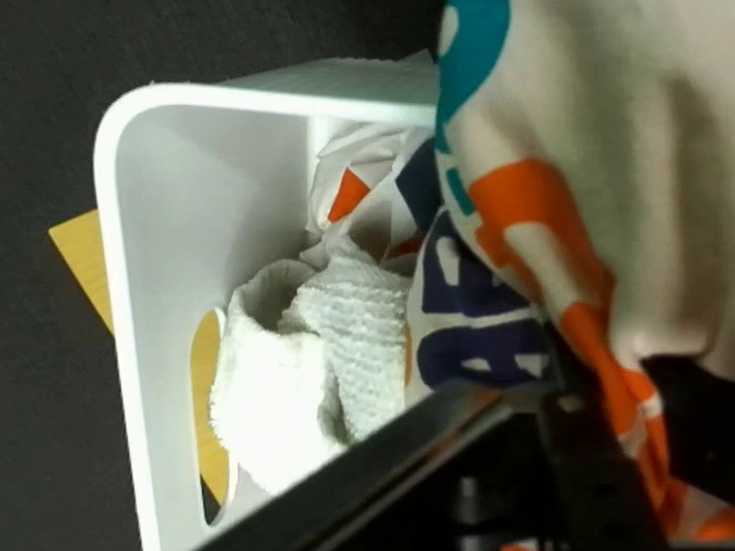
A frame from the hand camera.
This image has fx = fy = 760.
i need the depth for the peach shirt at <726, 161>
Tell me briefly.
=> 12.6cm or so.
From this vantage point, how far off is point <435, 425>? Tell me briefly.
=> Roughly 11.9cm from the viewpoint.
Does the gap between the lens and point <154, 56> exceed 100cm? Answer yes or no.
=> yes
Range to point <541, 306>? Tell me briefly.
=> About 15.3cm.
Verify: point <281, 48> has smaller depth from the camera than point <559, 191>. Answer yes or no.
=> no
